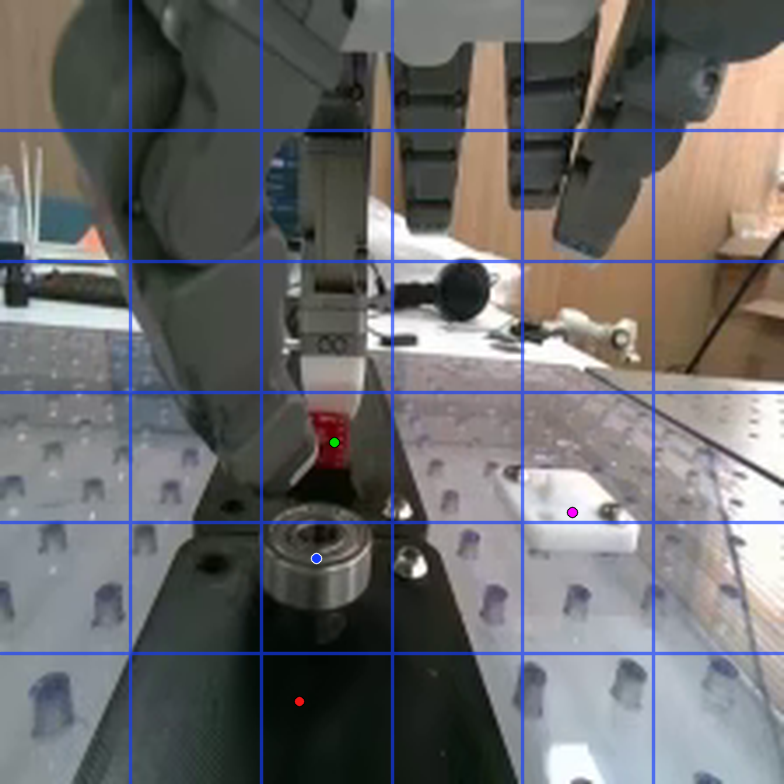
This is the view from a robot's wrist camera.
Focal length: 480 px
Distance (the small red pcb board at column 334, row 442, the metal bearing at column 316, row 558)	2 in
